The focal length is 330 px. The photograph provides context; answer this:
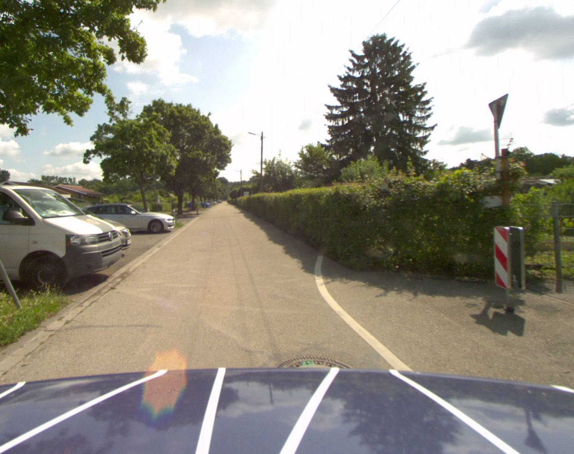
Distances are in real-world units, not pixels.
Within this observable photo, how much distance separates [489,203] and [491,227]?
0.43 metres

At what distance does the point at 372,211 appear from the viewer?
7332 millimetres

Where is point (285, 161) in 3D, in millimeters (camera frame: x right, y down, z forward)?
(-344, -7374, 37554)

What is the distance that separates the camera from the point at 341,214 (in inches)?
307

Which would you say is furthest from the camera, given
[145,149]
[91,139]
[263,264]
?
[145,149]

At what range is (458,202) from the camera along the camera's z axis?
6.43 m

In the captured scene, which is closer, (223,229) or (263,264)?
(263,264)

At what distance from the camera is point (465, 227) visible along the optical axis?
21.3 feet

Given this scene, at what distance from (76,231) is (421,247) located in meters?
6.26

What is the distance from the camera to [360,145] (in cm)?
3072

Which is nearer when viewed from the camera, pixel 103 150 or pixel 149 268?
pixel 149 268

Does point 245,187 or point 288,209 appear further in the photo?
point 245,187

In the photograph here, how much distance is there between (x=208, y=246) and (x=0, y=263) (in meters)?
6.81

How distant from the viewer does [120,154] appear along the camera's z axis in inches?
570

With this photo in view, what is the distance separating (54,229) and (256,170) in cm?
3228

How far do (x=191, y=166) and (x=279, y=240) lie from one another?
57.4 ft

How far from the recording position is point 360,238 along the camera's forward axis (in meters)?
7.37

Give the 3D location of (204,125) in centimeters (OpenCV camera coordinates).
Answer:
(-756, -920, 2902)

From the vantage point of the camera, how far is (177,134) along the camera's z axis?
27423mm

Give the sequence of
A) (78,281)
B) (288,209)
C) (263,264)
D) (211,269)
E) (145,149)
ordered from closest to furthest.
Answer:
(78,281) → (211,269) → (263,264) → (288,209) → (145,149)

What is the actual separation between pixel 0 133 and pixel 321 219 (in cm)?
715

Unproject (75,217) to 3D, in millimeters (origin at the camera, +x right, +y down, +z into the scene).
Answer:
(-4398, -182, 6253)

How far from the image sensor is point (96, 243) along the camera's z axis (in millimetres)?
5609
